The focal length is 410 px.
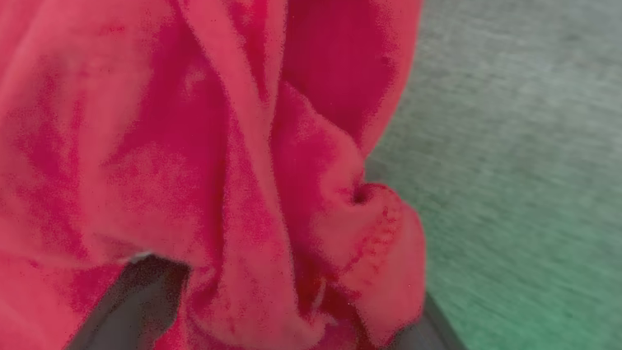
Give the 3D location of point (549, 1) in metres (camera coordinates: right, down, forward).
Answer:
(0.045, -0.033, 0.080)

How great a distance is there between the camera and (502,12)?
8.1 centimetres

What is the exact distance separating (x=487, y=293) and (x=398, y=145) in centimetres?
3.6

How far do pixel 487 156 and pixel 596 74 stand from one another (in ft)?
0.08

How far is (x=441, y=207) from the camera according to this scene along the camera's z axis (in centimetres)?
8.9

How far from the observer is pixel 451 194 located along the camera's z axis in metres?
0.09

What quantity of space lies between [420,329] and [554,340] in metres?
0.03

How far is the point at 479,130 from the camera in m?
0.09

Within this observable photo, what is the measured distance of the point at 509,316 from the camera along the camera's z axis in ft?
0.30

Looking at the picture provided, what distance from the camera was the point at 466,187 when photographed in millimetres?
88

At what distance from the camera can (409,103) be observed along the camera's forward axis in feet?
0.28

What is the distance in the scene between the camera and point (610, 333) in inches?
3.50

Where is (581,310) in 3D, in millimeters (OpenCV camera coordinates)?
(53, 26, 89)

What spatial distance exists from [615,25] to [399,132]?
0.141 ft

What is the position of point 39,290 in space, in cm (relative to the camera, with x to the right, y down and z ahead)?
(-7.8, 3.4, 11.0)

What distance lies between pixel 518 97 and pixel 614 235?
0.03 m

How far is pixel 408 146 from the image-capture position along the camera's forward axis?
3.47 inches
